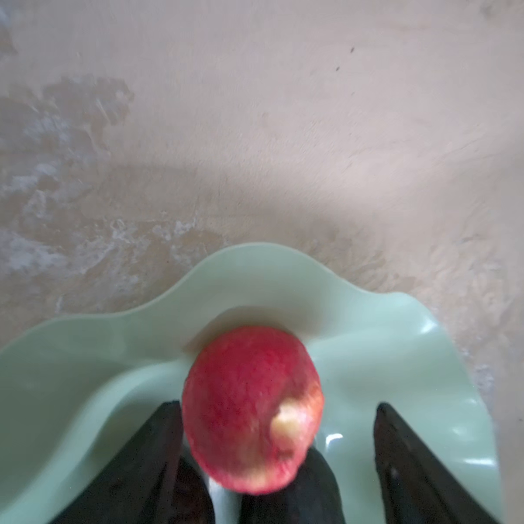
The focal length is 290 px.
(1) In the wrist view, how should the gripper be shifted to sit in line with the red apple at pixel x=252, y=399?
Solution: Left: 7 mm, up: 0 mm.
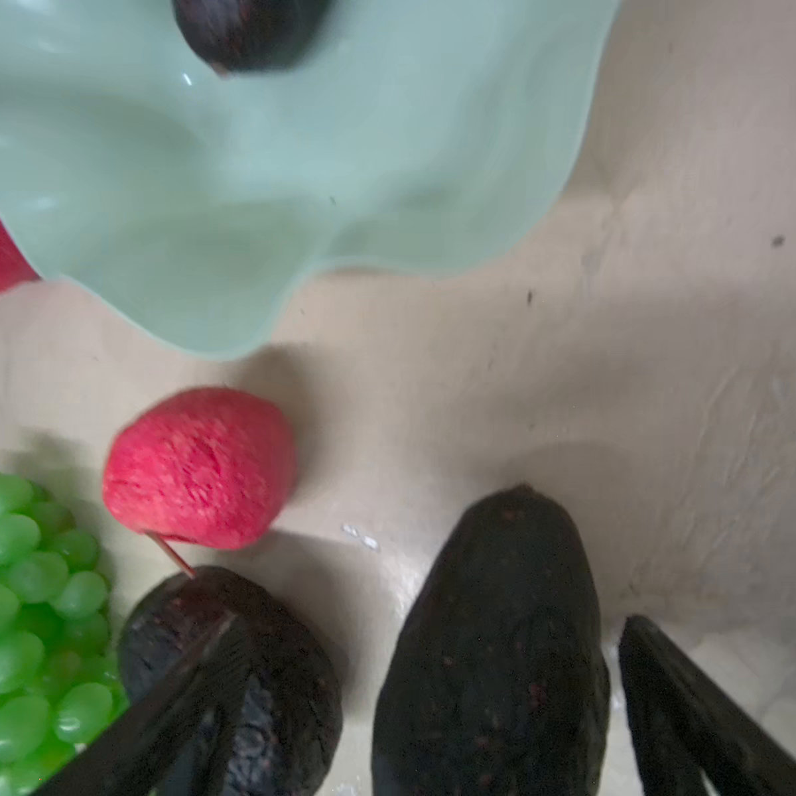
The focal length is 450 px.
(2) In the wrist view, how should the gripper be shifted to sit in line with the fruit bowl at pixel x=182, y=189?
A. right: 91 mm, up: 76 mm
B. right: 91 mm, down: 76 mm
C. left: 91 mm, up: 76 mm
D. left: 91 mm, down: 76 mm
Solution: C
